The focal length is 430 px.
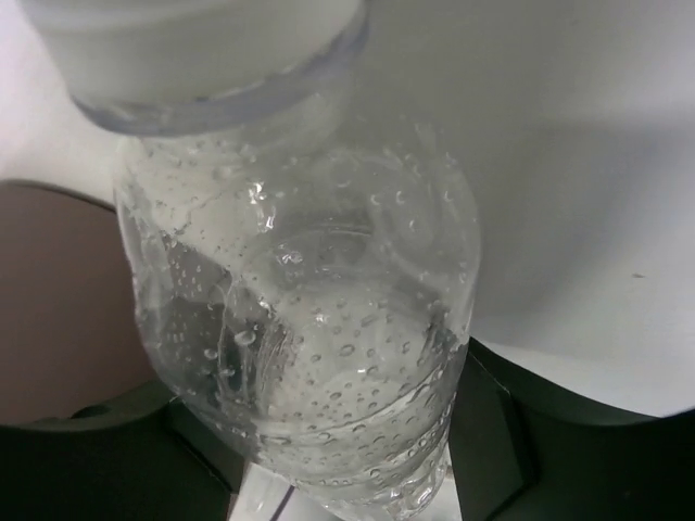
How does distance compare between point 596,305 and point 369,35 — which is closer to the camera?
point 369,35

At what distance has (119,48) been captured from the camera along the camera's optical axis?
8.4cm

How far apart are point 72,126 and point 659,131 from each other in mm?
135

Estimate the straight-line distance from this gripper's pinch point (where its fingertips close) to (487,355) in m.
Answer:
0.057

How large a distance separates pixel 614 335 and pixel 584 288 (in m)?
0.025

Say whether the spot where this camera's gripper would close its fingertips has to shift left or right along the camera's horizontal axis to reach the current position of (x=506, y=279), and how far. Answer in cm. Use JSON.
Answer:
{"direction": "right", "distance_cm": 4.2}

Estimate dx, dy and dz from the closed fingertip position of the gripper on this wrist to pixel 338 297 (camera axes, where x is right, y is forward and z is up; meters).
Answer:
(-0.001, -0.061, 0.015)

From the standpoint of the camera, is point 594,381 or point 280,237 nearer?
point 280,237

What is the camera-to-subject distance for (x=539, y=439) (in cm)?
6.5

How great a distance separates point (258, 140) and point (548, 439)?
0.076 metres

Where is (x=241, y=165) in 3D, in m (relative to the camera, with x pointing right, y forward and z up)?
(-0.025, 0.092, 0.022)

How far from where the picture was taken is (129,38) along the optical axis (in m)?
0.081

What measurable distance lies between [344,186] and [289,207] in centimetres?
1.3

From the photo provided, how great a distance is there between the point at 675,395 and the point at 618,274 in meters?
0.068

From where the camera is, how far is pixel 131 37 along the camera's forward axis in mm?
81

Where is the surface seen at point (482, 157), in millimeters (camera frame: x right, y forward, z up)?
(25, 82, 21)

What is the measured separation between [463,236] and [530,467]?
5.0 centimetres

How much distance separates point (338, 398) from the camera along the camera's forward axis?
0.088 meters

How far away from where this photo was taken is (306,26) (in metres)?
0.071

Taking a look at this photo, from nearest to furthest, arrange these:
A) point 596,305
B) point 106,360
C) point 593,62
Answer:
point 593,62 < point 596,305 < point 106,360

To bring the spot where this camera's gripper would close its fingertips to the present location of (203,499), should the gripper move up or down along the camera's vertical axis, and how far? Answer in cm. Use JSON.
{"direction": "down", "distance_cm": 2.7}

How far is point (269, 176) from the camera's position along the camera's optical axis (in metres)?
0.091

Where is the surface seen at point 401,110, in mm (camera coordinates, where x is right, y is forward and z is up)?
(8, 78, 28)

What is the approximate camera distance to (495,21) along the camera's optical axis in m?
0.061

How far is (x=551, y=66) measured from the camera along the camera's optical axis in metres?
0.064

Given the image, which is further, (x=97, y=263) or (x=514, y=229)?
(x=97, y=263)

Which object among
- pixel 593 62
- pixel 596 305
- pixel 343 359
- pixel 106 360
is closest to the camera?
pixel 593 62
